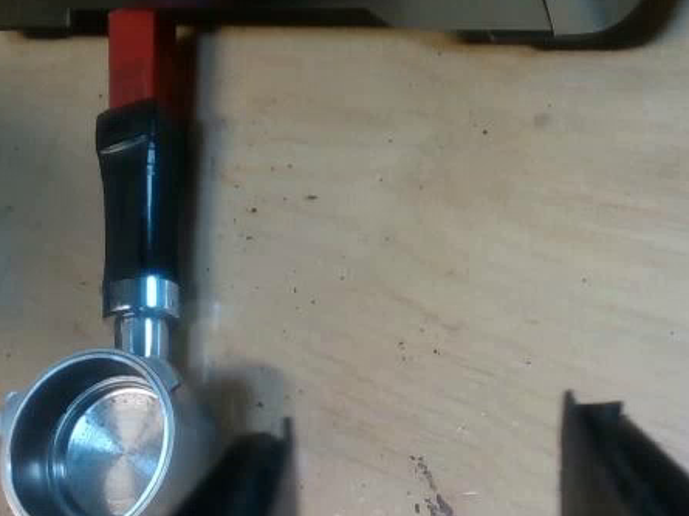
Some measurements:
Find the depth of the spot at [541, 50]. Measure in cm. 29.8
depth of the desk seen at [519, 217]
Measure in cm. 27.9
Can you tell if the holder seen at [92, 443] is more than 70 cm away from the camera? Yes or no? No
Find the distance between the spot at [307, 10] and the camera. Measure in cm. 33.1
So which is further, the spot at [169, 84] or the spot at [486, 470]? spot at [169, 84]
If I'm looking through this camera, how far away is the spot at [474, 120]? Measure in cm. 30.2
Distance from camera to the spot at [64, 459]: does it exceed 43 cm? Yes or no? No
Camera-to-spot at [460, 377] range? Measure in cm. 27.0
